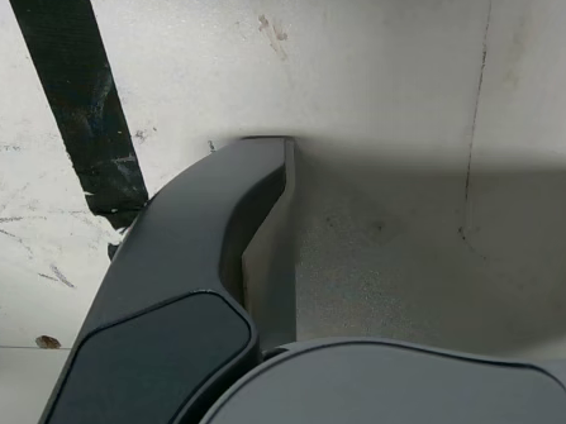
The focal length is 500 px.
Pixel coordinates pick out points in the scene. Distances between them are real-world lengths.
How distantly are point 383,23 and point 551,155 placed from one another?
54 mm

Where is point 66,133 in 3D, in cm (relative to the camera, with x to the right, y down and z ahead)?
(-5.7, -2.1, 12.9)

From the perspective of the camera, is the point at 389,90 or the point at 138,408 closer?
the point at 138,408

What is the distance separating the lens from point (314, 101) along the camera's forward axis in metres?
0.117

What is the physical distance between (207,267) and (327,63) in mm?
57

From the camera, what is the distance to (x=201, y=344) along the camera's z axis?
69 millimetres

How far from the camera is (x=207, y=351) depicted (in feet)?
0.222

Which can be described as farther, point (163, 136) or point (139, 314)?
point (163, 136)

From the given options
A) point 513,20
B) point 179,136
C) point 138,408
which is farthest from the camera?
point 179,136

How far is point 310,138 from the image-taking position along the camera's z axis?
0.123 metres

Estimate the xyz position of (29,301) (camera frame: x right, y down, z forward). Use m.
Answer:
(-0.088, 0.031, 0.171)

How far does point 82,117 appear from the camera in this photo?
126mm

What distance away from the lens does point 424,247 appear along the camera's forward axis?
142 mm

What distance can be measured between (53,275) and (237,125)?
8.6cm

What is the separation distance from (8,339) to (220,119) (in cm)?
13.0

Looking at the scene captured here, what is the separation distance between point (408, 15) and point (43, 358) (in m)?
0.176

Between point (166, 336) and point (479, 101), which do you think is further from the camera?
point (479, 101)

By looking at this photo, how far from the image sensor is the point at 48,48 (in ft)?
0.378

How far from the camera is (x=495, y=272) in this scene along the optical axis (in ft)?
0.476

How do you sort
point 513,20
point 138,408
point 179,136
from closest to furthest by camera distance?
point 138,408, point 513,20, point 179,136

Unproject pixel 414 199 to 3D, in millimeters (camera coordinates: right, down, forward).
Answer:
(35, -3, 132)

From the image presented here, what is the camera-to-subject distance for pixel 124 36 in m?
0.112

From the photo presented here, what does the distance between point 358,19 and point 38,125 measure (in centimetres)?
8.6
